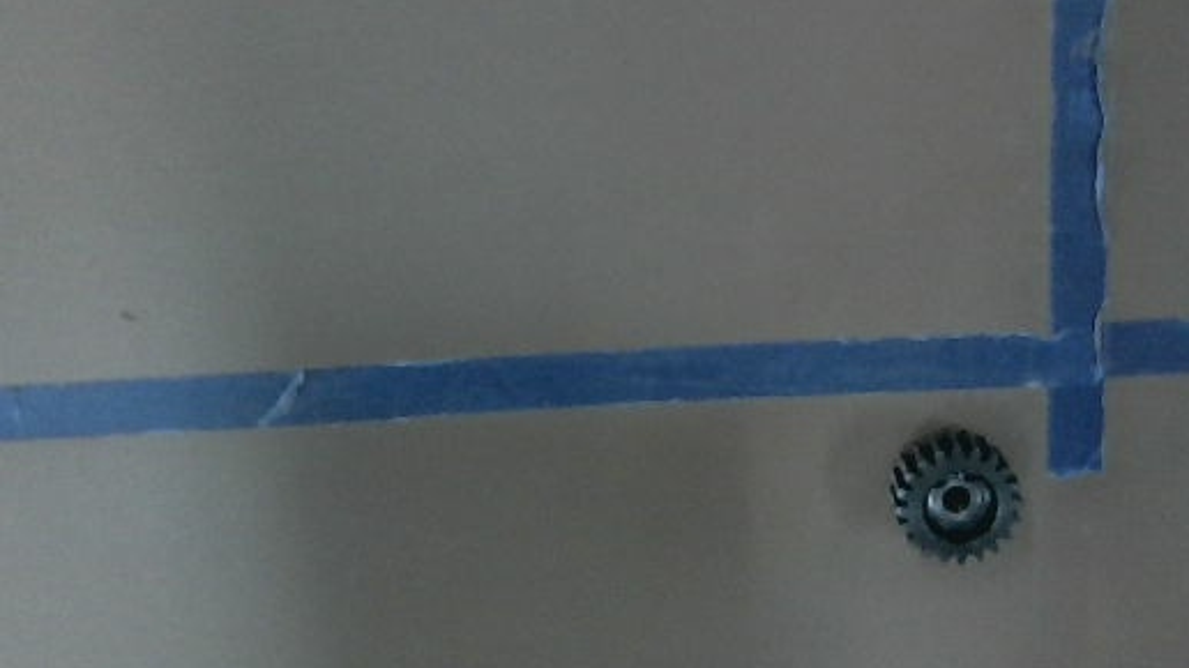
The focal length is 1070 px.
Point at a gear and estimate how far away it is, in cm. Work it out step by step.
Location: (955, 489)
Endpoints: (927, 439), (983, 552)
Span in the image = sqrt((983 - 927)^2 + (552 - 439)^2) = 126 px
Real span ≈ 2.3 cm
Distance from the camera = focal length * real span / span in the image = 1070 * 2.3 / 126 = 19.5 cm
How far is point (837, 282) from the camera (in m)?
0.186
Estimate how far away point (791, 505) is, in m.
0.193
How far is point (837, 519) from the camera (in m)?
0.194
